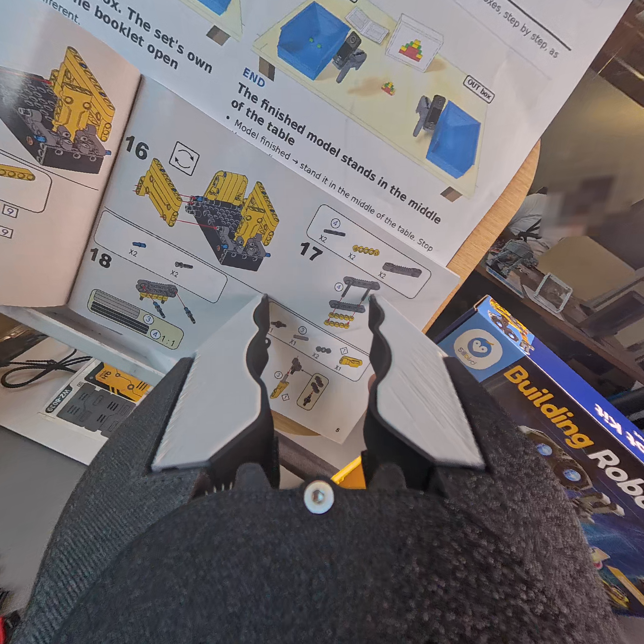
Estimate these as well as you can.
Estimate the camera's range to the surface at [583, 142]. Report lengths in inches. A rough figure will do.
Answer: Close to 102 in.
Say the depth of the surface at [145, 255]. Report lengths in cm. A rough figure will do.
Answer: 15 cm or so.
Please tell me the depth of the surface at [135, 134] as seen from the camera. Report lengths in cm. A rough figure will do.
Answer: 13 cm.
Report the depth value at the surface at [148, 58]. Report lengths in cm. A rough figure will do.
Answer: About 13 cm.
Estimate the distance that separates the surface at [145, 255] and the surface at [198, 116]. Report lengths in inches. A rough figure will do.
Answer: Looks like 3 in.
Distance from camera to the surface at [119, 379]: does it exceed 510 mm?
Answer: No
